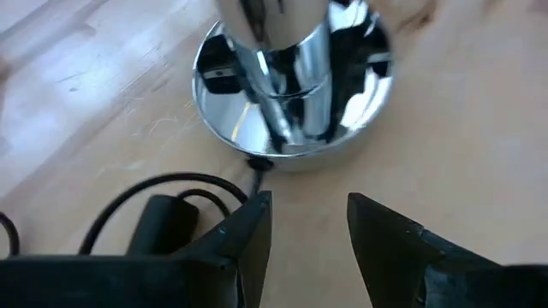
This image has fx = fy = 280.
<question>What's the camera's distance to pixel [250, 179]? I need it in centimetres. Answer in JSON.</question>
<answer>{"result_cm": 15.0}</answer>
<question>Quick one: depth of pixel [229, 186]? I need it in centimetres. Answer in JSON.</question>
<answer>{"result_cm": 14.8}</answer>
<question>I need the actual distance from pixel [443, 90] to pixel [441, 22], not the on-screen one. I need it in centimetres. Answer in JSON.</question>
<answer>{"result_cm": 5.6}</answer>
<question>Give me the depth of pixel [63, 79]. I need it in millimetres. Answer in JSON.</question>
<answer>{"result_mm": 207}</answer>
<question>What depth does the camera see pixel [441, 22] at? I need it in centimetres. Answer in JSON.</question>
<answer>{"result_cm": 18.0}</answer>
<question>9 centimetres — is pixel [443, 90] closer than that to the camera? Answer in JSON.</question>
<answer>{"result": false}</answer>
